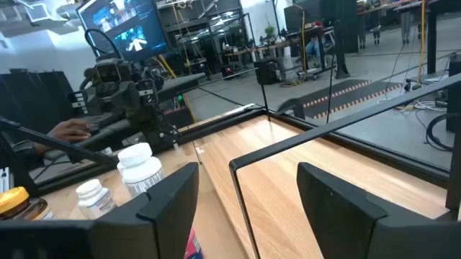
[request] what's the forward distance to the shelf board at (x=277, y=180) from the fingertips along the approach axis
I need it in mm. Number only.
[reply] 214
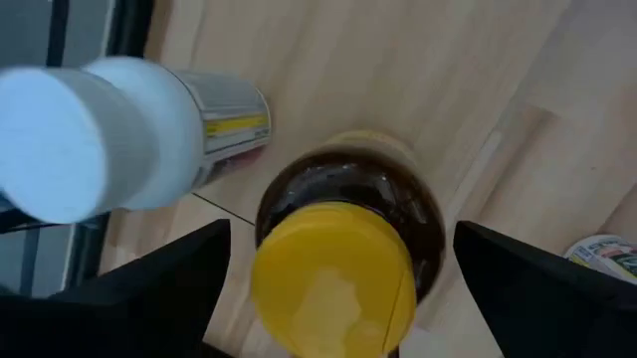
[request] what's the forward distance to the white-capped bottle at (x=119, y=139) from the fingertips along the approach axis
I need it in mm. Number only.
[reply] 8
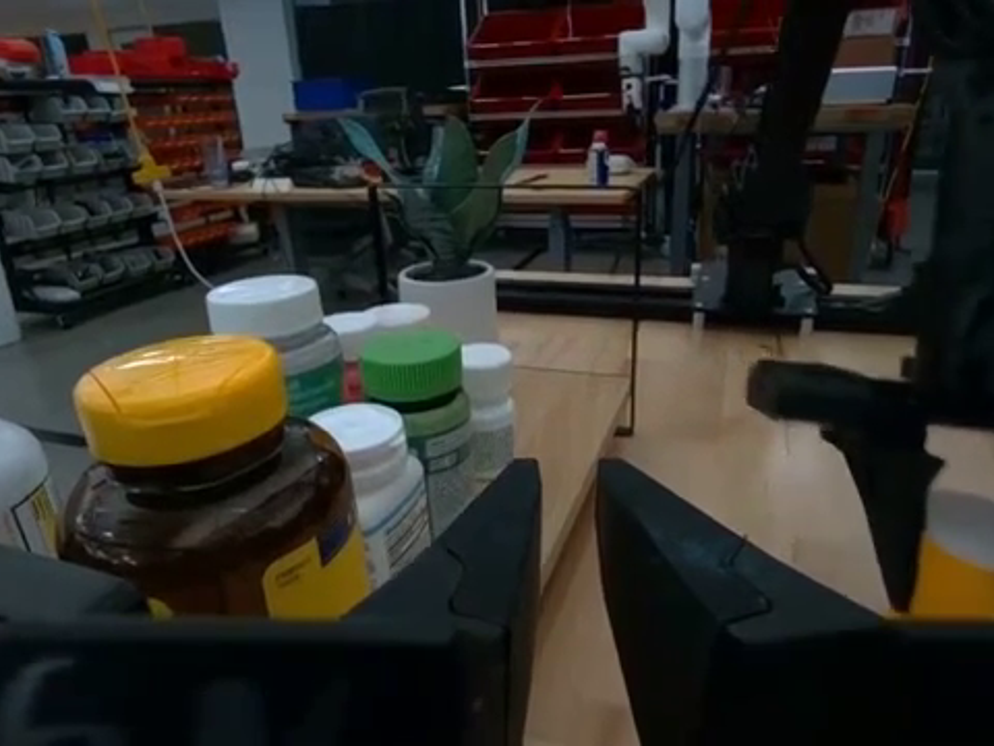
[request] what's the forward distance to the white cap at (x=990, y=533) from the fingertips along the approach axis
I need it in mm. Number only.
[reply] 132
